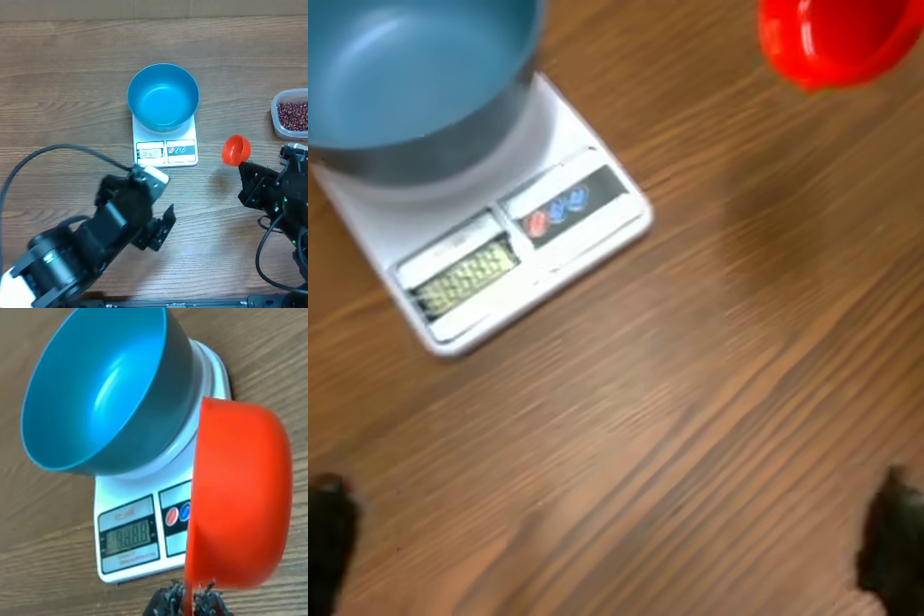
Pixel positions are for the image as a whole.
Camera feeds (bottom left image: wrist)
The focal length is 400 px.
Q1. Please tell me how long the scoop at (237, 495) is.
A1. About 2.1 inches

Q2. Find the true width of the scoop at (237, 495).
A2. About 1.1 inches

Q3. If I'm looking through this camera, how far away is the scoop at (237, 495)?
A3. About 4.1 inches

